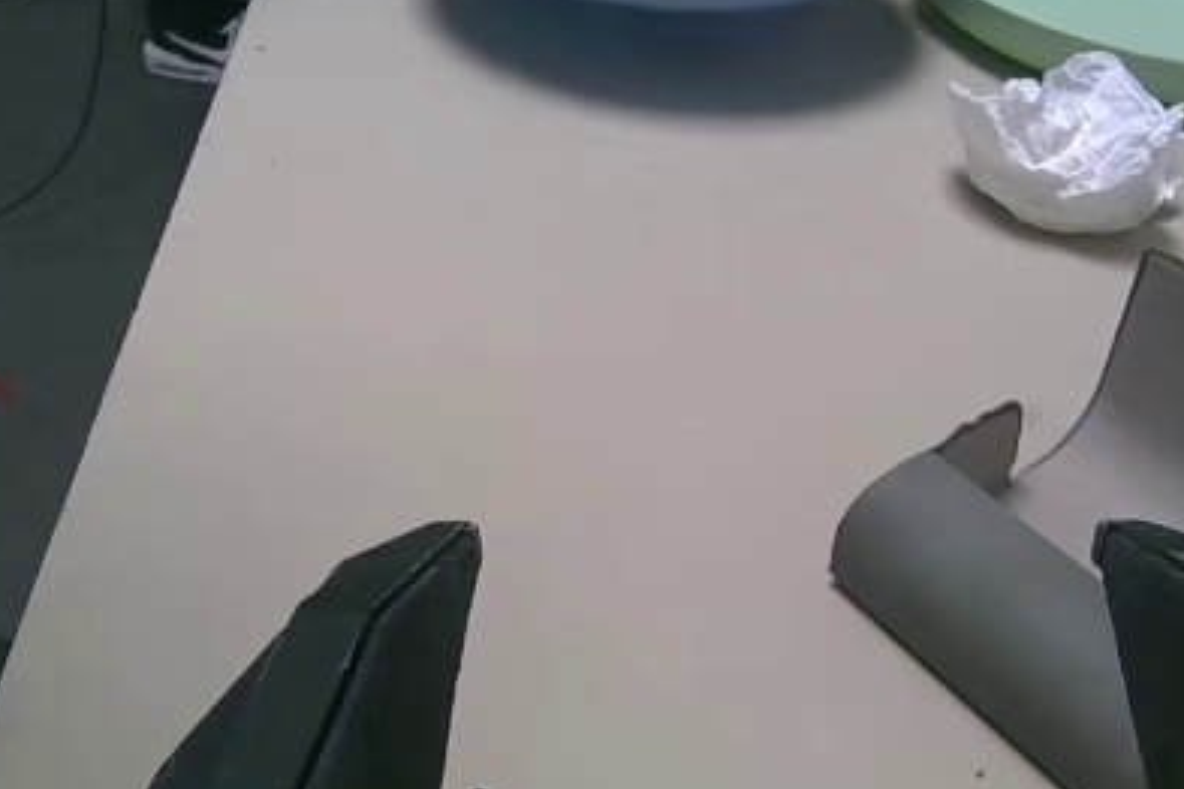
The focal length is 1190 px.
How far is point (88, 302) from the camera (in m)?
1.459
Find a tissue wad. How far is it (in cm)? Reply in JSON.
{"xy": [1074, 149], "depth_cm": 33.5}
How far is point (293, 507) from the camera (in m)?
0.235
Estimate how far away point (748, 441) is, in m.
0.268
